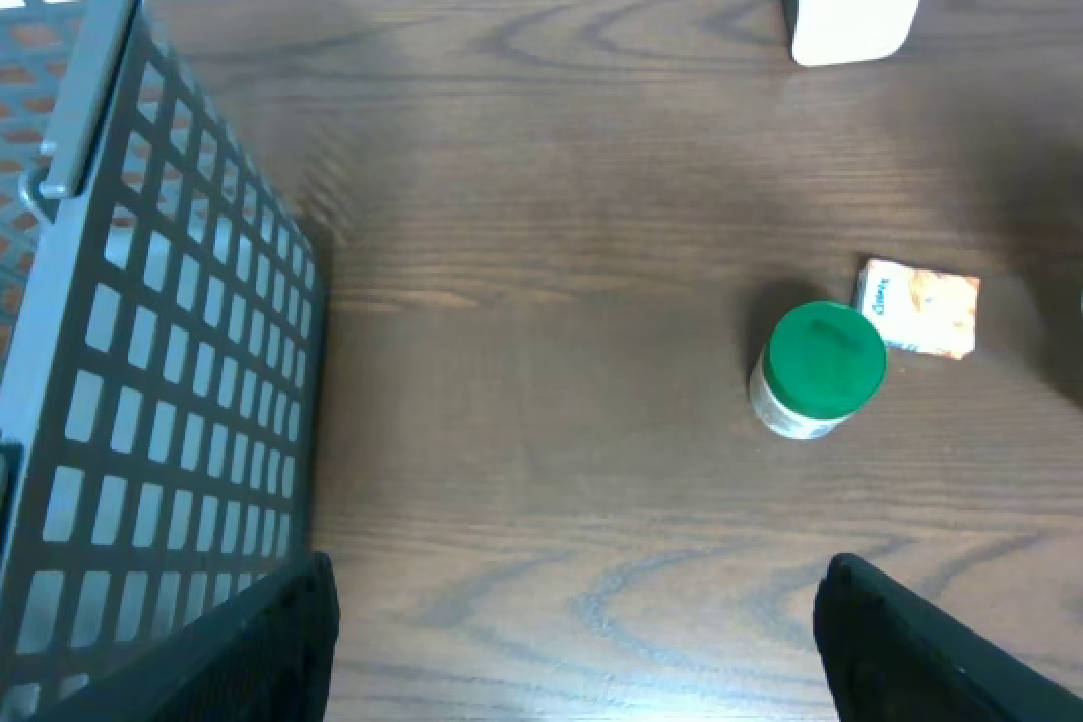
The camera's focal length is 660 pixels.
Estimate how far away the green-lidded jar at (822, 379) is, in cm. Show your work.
Actual size ≈ 6.2 cm
Endpoints: (775, 331), (855, 412)
Size in pixels = √((855 − 775)² + (412 − 331)²) = 114 px
Distance from the camera = focal length × actual size ÷ size in pixels = 660 × 6.2 ÷ 114 = 35.9 cm
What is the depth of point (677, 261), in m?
0.493
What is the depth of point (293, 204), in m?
0.544
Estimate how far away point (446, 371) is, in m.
0.484
